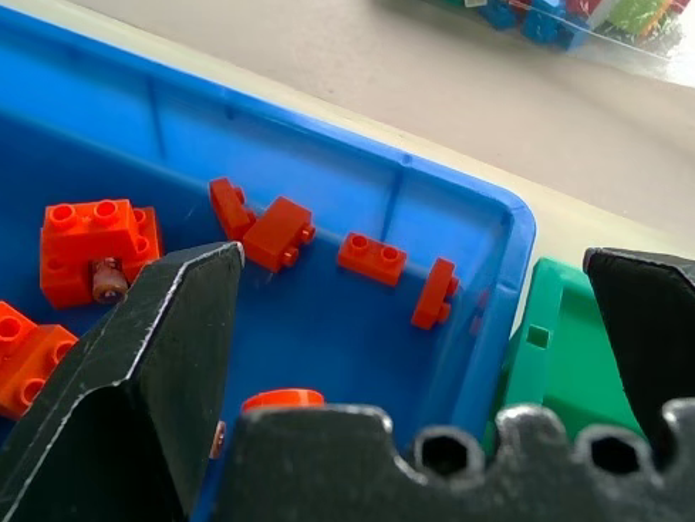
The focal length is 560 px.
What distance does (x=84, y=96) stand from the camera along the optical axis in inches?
10.53

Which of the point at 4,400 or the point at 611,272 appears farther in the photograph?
the point at 4,400

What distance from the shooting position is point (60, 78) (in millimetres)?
265

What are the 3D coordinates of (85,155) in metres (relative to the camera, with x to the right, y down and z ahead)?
(-0.131, -0.053, 0.286)

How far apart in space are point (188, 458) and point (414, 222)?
18.7cm

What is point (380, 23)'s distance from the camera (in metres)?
0.386

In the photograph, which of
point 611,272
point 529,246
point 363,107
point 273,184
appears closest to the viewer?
point 611,272

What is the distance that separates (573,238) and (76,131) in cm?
25.8

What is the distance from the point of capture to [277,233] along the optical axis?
0.251 m

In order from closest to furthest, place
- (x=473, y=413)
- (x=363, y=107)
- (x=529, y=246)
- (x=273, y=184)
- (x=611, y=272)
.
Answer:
(x=611, y=272), (x=473, y=413), (x=529, y=246), (x=273, y=184), (x=363, y=107)

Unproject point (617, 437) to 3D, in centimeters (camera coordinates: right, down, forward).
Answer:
(2.5, 1.7, 5.1)

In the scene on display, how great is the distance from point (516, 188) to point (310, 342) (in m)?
0.141

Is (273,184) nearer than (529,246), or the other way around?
(529,246)

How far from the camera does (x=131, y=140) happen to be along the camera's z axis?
27.9 cm

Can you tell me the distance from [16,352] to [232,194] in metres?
0.108

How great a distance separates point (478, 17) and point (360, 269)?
9.64 inches

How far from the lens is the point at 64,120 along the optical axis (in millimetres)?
285

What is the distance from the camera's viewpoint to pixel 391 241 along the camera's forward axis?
0.261 metres

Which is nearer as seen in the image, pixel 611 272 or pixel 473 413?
pixel 611 272

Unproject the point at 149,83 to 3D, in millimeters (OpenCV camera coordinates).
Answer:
(-86, -78, 247)

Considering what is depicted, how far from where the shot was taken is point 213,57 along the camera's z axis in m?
0.341

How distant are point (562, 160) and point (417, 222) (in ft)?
0.425

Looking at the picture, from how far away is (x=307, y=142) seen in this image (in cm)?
23.7
